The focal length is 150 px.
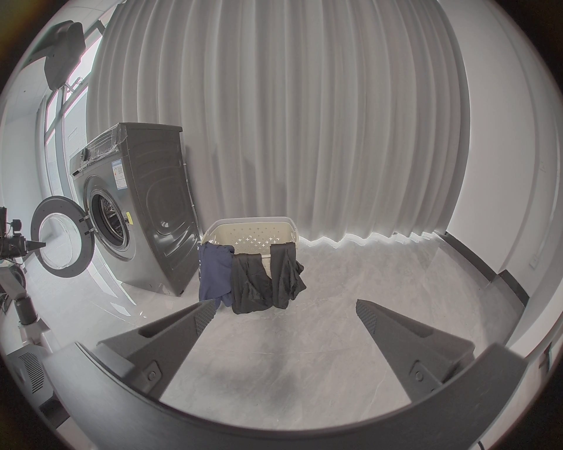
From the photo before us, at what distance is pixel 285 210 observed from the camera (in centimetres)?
101.4

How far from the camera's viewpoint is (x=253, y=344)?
20.05 inches

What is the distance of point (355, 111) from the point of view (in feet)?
2.339

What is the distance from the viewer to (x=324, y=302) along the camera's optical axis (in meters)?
0.689

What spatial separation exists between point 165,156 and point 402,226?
171.6cm

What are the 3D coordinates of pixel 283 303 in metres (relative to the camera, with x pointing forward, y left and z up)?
(0.547, -0.005, -0.303)

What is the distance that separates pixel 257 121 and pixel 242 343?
3.574 feet

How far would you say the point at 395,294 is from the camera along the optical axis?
67.7cm

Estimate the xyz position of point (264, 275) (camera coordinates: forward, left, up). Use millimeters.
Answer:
(557, 64, -191)

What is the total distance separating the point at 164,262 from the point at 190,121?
0.834m

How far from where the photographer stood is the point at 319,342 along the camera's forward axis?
1.677 feet

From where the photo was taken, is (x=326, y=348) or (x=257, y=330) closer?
(x=326, y=348)

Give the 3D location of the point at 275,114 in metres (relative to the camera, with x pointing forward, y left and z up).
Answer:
(0.791, 0.039, 0.653)

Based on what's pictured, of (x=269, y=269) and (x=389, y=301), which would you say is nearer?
(x=269, y=269)

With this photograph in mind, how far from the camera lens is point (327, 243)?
3.814 feet

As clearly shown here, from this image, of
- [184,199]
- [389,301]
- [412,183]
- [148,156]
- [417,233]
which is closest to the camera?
[148,156]

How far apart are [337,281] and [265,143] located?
90.5 centimetres

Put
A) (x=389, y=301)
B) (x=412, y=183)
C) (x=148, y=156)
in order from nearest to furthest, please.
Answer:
(x=148, y=156), (x=389, y=301), (x=412, y=183)

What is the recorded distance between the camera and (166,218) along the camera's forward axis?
0.624 meters

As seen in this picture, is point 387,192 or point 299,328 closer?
point 299,328

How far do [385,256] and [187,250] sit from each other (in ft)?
4.301

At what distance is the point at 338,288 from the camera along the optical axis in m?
0.767

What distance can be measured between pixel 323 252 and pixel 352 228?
12.44 inches
